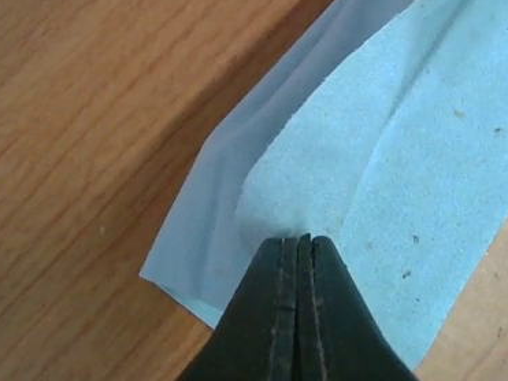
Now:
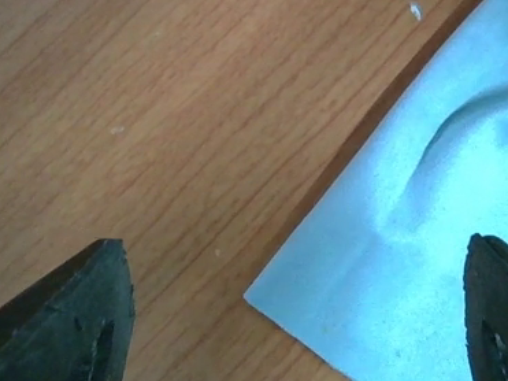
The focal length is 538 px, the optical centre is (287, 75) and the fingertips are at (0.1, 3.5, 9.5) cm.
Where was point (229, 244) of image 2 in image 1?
[115, 220]
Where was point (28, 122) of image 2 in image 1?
out of view
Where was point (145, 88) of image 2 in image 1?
[15, 46]
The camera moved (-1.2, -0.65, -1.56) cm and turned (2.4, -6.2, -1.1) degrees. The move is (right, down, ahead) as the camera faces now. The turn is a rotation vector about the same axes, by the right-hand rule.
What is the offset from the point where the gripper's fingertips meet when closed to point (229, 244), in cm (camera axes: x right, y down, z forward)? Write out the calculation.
In image 1: (115, 220)
Lens distortion: small
With the camera's turn undone = (115, 220) rotated by (-2.4, 6.2, 1.1) degrees = (173, 237)
Shift in x = 173 - 229 = -56 px
Pixels from centre = 173 - 287 = -114 px
Depth = (focal length * move right - pixels from centre * move ahead) / shift = (538 * (-1.2) - (-114) * (-1.56)) / (-56) = (-645.6 - 177.84) / (-56) = -823.44 / (-56) = 14.7 cm
Right of the camera = (x - centre x) * depth / focal length = (229 - 287) * 14.7 / 538 = -1.6 cm
Down from the camera = (y - centre y) * depth / focal length = (244 - 75) * 14.7 / 538 = 4.6 cm
Offset = (right, down, depth) - fingertips = (-1.6, 4.6, 14.7) - (0.1, 3.5, 9.5) = (-1.7, 1.1, 5.2) cm
Would the fingertips close on that exact spot? no
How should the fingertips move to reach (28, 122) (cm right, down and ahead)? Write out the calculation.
In image 1: out of view, so can't triangulate
Depth by eye ~ 15.1 cm
Right of the camera = (x - centre x) * depth / focal length = (28 - 287) * 15.1 / 538 = -7.3 cm
Down from the camera = (y - centre y) * depth / focal length = (122 - 75) * 15.1 / 538 = 1.3 cm
Offset = (right, down, depth) - fingertips = (-7.3, 1.3, 15.1) - (0.1, 3.5, 9.5) = (-7.4, -2.2, 5.6) cm
Would the fingertips close on that exact spot? no
